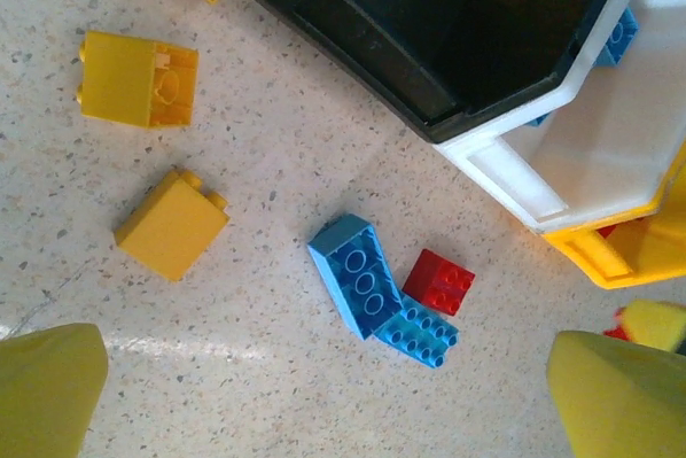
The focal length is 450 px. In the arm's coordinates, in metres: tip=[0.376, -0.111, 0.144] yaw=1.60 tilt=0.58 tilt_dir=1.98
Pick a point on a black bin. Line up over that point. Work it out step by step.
Black bin: at (388, 39)
Going straight down, the gripper lands at: (184, 204)
Error right in the image ≈ 0.082 m
Error up in the image ≈ 0.068 m
Image right, in the arm's axes = (cos(yaw), sin(yaw)) = (cos(1.60), sin(1.60)) = (-0.029, 1.000)
Image up, in the arm's axes = (-sin(yaw), cos(yaw)) = (-1.000, -0.029)
Move = error right × image right + error up × image up = 0.082 × (-0.029, 1.000) + 0.068 × (-1.000, -0.029) = (-0.070, 0.080) m
Target = tip + move = (0.376, -0.111) + (-0.070, 0.080) = (0.306, -0.031) m
Length of the move = √((-0.070)² + 0.080²) = 0.106 m
Lined up to begin with (within 0.02 m)? 0.106 ≥ 0.02, so no
